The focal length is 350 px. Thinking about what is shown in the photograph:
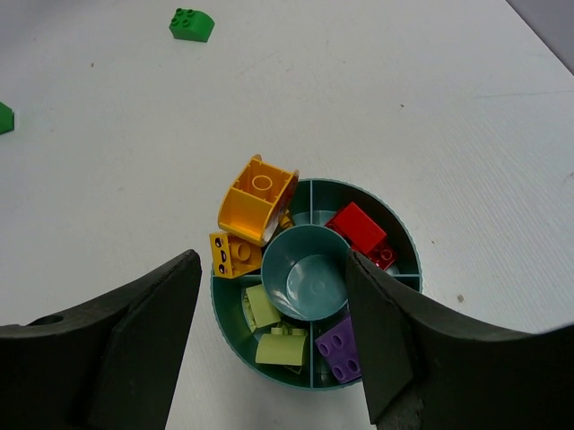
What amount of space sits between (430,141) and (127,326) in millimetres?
353

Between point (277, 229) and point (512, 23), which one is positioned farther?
point (512, 23)

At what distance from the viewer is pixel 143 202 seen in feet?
1.300

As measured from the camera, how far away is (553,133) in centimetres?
34.6

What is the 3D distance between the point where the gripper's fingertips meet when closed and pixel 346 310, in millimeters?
94

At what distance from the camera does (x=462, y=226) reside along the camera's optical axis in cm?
33.3

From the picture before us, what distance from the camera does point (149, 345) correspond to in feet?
0.320

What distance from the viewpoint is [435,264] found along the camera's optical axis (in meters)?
0.327

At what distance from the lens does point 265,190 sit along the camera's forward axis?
0.227 m

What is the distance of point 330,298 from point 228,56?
340mm

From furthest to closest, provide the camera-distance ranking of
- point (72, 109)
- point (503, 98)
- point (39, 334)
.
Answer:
point (72, 109) > point (503, 98) > point (39, 334)

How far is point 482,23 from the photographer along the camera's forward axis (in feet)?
1.296

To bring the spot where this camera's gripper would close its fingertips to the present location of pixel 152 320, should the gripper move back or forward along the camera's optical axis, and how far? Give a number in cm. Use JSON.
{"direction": "back", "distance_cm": 5.1}

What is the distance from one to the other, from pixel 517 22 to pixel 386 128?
0.641 feet

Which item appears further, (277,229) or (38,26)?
(38,26)

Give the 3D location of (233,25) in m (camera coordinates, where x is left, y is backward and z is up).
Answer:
(0.070, -0.453, 0.254)

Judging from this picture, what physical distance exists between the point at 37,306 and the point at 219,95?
0.314 metres

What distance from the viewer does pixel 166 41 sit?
464mm

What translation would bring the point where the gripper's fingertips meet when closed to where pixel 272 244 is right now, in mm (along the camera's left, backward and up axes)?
(4, -83, 1)

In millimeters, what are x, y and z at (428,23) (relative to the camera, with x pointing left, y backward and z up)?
(-165, -406, 230)

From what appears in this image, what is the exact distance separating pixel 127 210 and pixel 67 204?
0.081 m

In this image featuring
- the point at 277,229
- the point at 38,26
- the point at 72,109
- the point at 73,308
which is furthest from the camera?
the point at 38,26

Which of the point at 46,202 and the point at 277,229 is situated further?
the point at 46,202

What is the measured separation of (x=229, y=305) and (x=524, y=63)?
394 millimetres

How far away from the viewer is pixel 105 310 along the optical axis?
0.084 m

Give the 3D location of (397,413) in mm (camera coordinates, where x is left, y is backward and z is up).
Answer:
(-27, -84, -46)

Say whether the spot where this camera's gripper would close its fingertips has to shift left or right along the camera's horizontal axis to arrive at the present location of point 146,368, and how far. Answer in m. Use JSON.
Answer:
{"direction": "left", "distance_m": 0.032}
